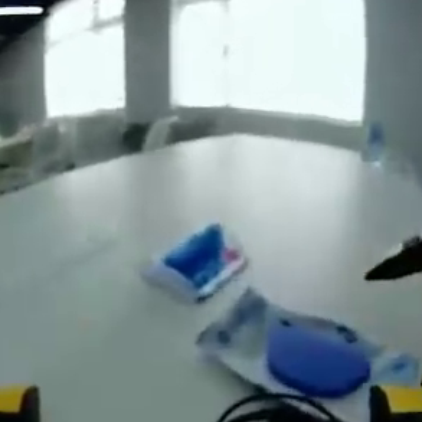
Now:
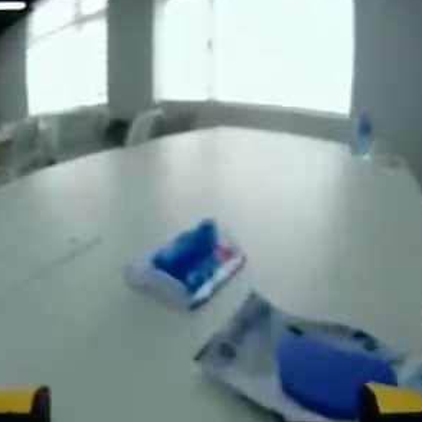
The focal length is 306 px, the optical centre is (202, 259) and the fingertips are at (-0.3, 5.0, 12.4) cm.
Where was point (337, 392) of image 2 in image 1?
[318, 375]
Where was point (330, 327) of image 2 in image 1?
[316, 321]
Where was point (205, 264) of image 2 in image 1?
[210, 264]
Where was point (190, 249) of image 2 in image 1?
[199, 251]
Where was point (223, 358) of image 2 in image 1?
[220, 343]
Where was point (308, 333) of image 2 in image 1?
[297, 325]
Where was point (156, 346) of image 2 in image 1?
[164, 332]
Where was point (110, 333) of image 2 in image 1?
[125, 321]
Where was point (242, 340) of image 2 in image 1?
[238, 329]
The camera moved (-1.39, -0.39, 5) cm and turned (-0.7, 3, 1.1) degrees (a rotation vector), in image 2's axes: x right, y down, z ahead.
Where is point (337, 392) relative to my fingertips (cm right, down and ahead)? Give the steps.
Match in image 1: (318, 375)
Lens distortion: too large to triangulate
Depth by eye ≈ 20.3 cm
Right of the camera ≈ 10.4 cm
Down from the camera ≈ 10.2 cm
Offset = (right, down, depth) - fingertips = (10.4, 10.2, 20.3) - (-0.3, 5.0, 12.4) = (10.7, 5.2, 7.9) cm
Would the fingertips close on that exact spot? no
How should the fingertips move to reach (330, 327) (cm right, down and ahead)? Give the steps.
Match in image 1: (316, 321)
Lens distortion: too large to triangulate
Depth by eye ≈ 27.2 cm
Right of the camera ≈ 12.3 cm
Down from the camera ≈ 6.6 cm
Offset = (right, down, depth) - fingertips = (12.3, 6.6, 27.2) - (-0.3, 5.0, 12.4) = (12.6, 1.6, 14.8) cm
Would the fingertips close on that exact spot? no
